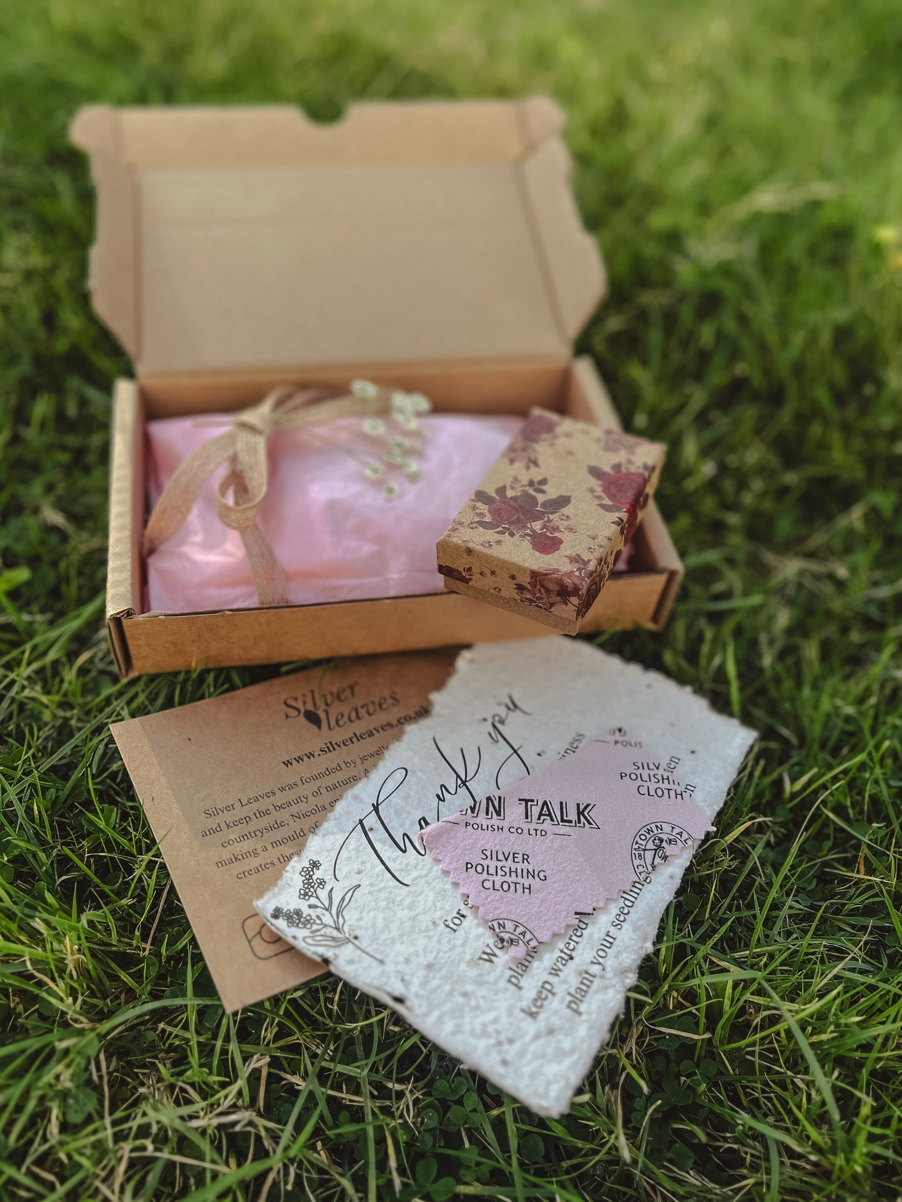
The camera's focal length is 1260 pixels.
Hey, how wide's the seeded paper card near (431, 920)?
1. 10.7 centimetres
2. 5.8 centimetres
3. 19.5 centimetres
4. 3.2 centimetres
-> 1.
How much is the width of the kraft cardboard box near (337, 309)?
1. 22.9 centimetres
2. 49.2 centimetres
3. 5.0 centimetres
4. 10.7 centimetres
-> 1.
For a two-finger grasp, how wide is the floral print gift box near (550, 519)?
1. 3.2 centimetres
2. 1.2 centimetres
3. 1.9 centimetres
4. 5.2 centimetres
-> 4.
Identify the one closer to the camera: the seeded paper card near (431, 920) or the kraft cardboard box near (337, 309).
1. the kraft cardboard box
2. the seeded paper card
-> 2.
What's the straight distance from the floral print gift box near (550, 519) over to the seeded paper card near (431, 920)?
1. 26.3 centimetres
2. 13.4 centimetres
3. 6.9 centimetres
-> 2.
